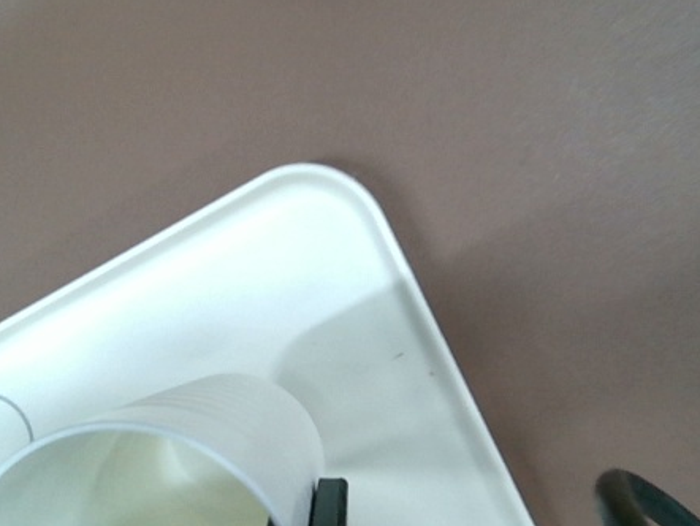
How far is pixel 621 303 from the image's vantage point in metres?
0.217

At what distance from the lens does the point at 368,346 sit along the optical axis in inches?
9.27

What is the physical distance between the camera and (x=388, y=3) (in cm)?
22.9

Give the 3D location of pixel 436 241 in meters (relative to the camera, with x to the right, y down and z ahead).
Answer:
(0.032, -0.008, 0.230)

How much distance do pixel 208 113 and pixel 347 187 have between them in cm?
6.7

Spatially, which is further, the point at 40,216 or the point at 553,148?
the point at 40,216

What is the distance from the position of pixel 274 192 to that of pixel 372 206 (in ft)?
0.133

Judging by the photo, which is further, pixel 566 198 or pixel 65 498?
pixel 566 198

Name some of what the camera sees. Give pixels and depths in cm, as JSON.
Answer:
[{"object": "cup wall", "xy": [159, 461], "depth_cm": 20.2}, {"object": "tray", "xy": [206, 300], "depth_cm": 24.9}]

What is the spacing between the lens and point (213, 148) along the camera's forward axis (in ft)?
0.811

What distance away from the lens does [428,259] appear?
0.759 ft

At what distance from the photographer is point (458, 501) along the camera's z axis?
23.1cm

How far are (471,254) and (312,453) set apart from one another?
0.093 meters

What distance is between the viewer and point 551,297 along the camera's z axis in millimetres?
222

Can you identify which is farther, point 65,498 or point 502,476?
point 502,476

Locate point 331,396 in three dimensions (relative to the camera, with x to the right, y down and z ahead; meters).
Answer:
(-0.007, 0.053, 0.240)

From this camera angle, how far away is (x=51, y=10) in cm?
25.9

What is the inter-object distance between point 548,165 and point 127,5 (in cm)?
17.8
